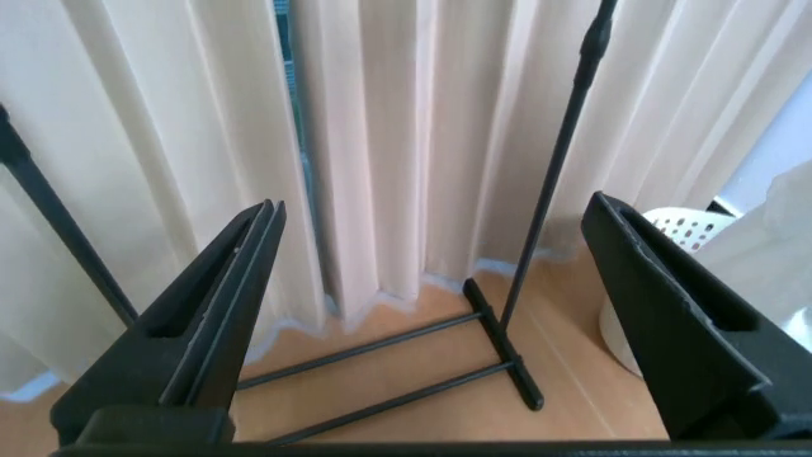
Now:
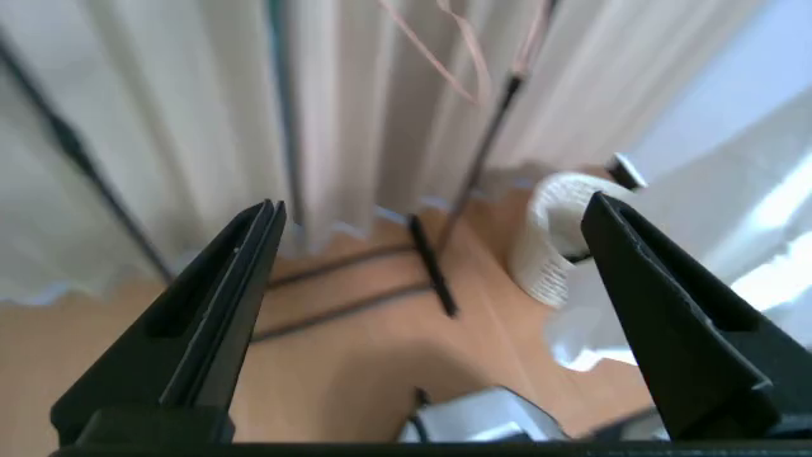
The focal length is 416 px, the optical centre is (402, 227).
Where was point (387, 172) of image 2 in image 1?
[434, 223]
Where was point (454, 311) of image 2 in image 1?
[537, 400]
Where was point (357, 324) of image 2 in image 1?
[407, 421]
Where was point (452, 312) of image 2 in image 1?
[533, 401]
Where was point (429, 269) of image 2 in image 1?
[496, 346]
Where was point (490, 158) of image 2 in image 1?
[555, 198]
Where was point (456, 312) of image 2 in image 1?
[538, 401]
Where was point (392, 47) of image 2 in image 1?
[429, 44]
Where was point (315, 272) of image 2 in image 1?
[352, 354]
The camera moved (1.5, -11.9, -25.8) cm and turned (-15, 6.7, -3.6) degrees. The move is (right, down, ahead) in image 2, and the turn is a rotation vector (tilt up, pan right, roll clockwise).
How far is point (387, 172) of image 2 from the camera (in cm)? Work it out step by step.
Same point in image 1: (434, 223)
Lens distortion: small
With the camera's turn undone = (434, 223) rotated by (15, -6.7, 3.6) degrees = (389, 112)
Shift in y = 112 − 172 = -60 px
Pixels from centre = 112 − 227 = -115 px
Depth = (focal length × move down − pixels from centre × move ahead) / shift = (416 × (-11.9) − (-115) × (-25.8)) / (-60) = (-4950.4 − 2967) / (-60) = -7917.4 / (-60) = 132.0 cm
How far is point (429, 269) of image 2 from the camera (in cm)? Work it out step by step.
Same point in image 1: (496, 346)
Lens distortion: small
With the camera's turn undone = (496, 346) rotated by (15, -6.7, 3.6) degrees = (439, 237)
Shift in y = 237 − 269 = -32 px
Pixels from centre = 237 − 227 = 10 px
Depth = (focal length × move down − pixels from centre × move ahead) / shift = (416 × (-11.9) − 10 × (-25.8)) / (-32) = (-4950.4 − (-258)) / (-32) = -4692.4 / (-32) = 146.6 cm
